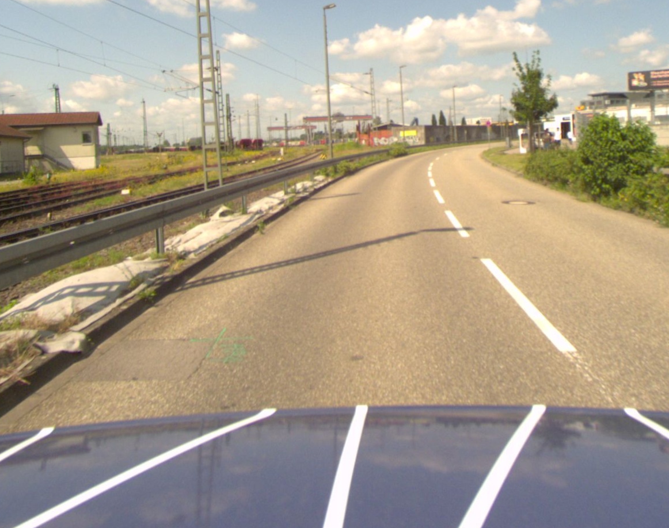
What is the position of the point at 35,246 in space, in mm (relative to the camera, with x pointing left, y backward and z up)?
(6251, -11600, 436)

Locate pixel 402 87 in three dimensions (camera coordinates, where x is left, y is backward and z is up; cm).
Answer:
(-809, -5846, 2058)

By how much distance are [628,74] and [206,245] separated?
3347 cm

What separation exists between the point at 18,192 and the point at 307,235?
927 inches

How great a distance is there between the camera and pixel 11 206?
762 inches

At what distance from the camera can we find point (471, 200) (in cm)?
1359

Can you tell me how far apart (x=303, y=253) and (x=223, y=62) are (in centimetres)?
3155

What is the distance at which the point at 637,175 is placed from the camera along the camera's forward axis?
396 inches

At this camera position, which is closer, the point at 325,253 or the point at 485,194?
the point at 325,253

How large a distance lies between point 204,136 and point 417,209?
520 centimetres

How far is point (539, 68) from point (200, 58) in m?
22.0

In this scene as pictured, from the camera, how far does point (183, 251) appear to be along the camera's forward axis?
8.78 meters

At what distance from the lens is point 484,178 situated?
66.1 feet

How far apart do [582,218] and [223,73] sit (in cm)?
3087

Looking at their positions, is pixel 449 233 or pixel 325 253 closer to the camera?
pixel 325 253

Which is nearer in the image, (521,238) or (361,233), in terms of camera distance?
(521,238)

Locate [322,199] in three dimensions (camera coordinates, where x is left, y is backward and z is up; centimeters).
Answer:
(31, -1486, 182)

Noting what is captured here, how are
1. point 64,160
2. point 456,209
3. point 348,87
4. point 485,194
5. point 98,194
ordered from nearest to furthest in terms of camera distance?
point 456,209 → point 485,194 → point 98,194 → point 348,87 → point 64,160

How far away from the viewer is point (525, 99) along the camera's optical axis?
27603 millimetres

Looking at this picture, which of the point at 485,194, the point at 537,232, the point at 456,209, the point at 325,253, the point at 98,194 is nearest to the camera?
the point at 325,253

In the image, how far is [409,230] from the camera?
31.8 ft

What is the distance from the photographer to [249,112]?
70.8 meters

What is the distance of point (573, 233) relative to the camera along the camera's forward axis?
8.81 meters
